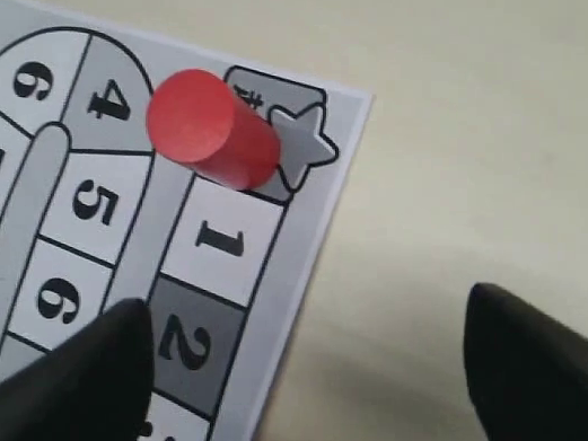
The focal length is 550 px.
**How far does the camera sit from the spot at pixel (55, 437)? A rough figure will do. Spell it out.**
eight centimetres

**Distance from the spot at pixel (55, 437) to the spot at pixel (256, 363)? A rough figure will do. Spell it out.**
sixteen centimetres

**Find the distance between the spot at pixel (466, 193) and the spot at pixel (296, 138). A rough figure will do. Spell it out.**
seven centimetres

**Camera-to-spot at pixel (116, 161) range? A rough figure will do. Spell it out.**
twenty-six centimetres

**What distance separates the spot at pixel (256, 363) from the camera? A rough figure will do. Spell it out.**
twenty-three centimetres

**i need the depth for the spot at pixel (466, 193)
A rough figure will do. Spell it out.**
twenty-two centimetres

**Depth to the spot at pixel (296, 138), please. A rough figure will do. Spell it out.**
twenty-four centimetres

